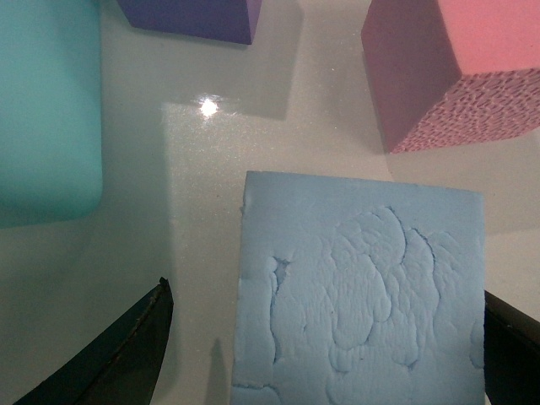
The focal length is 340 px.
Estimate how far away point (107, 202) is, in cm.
15.1
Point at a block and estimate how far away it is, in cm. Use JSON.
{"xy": [360, 307], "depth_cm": 7.8}
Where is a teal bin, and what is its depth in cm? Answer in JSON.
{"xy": [44, 130], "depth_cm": 10.2}
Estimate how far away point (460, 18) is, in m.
0.09
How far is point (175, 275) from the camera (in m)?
0.14
